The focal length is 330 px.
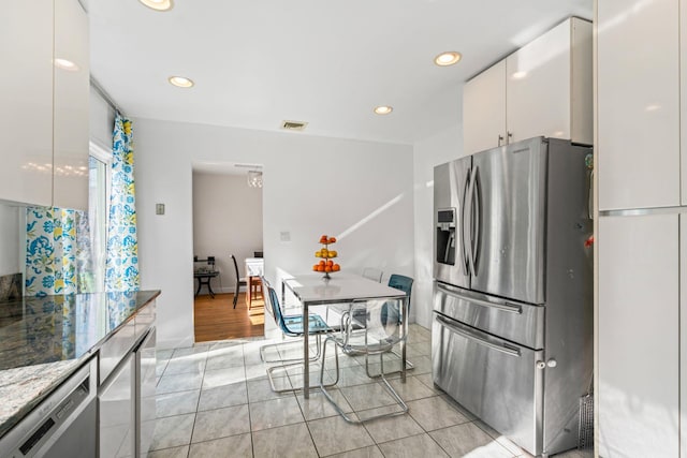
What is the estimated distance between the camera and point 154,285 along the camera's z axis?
3.50 m

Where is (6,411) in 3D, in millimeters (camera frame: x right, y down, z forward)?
(-704, 382, 696)

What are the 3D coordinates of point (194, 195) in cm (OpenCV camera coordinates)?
(-309, -69, 691)

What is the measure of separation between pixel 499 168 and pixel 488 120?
559mm

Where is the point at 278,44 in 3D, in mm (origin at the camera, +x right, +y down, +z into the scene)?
(-407, -1157, 2084)

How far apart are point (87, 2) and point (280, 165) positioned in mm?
2338

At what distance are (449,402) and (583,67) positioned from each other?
230 cm

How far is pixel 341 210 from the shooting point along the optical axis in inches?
165

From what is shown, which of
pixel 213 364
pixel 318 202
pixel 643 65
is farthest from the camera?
pixel 318 202

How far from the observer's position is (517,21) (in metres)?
1.86

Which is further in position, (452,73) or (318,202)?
(318,202)

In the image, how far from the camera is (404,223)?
14.7 feet

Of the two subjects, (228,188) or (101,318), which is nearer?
(101,318)

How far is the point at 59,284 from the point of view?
2.07m

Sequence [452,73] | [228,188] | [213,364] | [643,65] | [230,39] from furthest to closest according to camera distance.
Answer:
1. [228,188]
2. [213,364]
3. [452,73]
4. [230,39]
5. [643,65]

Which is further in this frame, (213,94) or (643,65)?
(213,94)

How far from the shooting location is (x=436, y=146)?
4.04 m

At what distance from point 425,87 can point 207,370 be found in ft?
10.2

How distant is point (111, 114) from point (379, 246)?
319cm

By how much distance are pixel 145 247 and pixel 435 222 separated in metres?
2.94

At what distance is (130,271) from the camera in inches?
122

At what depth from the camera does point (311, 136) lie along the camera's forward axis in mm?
4047

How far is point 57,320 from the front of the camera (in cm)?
142
